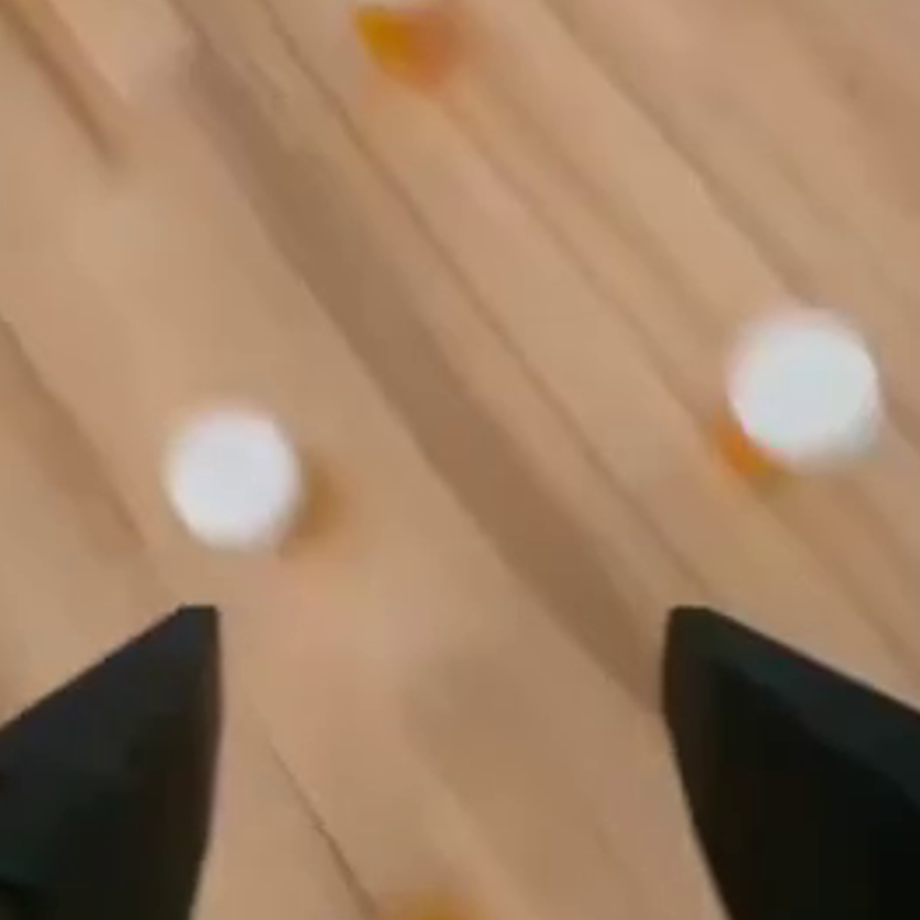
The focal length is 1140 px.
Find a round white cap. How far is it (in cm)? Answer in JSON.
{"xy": [236, 463], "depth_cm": 38.3}
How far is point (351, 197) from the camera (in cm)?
45.7
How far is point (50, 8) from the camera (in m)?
0.495
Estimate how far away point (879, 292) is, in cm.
41.5
